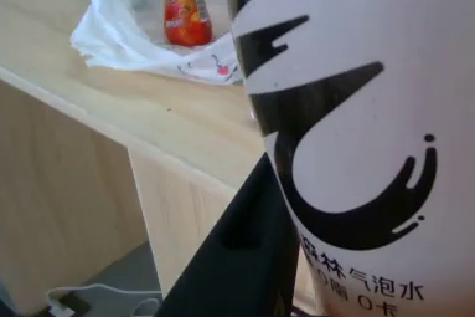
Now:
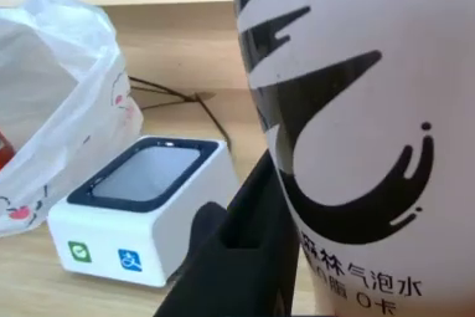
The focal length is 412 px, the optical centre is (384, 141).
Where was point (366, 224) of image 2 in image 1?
on the gripper
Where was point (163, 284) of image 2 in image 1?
hidden
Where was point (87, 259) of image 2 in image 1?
hidden
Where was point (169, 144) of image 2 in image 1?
hidden
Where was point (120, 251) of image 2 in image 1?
hidden
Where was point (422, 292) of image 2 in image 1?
moved
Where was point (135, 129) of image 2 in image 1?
hidden
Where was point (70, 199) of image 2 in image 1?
hidden
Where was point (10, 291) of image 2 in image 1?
[214, 121]
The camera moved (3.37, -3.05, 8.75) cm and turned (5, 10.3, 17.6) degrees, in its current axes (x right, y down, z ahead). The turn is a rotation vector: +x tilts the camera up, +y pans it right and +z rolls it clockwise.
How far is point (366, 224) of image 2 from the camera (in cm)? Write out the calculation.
Match in image 1: it moves with the camera, so can't triangulate
Estimated depth ≈ 7.1 cm
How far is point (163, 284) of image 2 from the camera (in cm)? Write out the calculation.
Match in image 1: hidden, so can't triangulate
Estimated depth ≈ 29.0 cm
